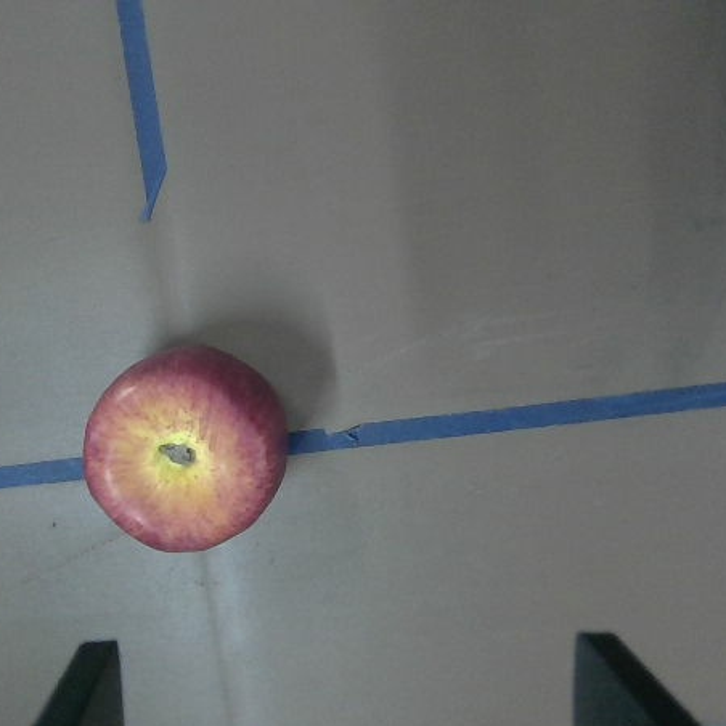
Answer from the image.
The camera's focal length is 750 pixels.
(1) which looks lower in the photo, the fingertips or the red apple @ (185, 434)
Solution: the fingertips
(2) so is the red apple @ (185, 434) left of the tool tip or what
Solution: yes
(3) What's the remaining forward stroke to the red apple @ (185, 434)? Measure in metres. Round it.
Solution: about 0.10 metres
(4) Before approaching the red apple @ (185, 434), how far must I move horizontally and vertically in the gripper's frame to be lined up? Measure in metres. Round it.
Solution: left 0.05 metres, up 0.03 metres
